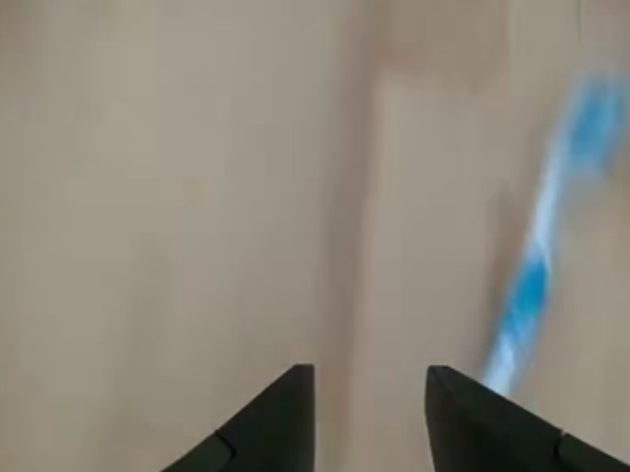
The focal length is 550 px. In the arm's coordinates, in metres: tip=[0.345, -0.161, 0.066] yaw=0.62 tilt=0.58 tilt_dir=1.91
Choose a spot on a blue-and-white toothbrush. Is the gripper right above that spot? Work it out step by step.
Blue-and-white toothbrush: at (542, 279)
Where the gripper would land: (319, 401)
Offset right in the image ≈ 0.079 m
Offset up in the image ≈ 0.042 m
Image right, in the arm's axes = (cos(yaw), sin(yaw)) = (cos(0.62), sin(0.62)) = (0.814, 0.581)
Image up, in the arm's axes = (-sin(yaw), cos(yaw)) = (-0.581, 0.814)
Move = offset right × image right + offset up × image up = 0.079 × (0.814, 0.581) + 0.042 × (-0.581, 0.814) = (0.040, 0.080) m
Goal = tip + move = (0.345, -0.161) + (0.040, 0.080) = (0.385, -0.081) m
Distance to move = √(0.040² + 0.080²) = 0.089 m
Lined up (within 0.02 m)? 0.089 ≥ 0.02, so no
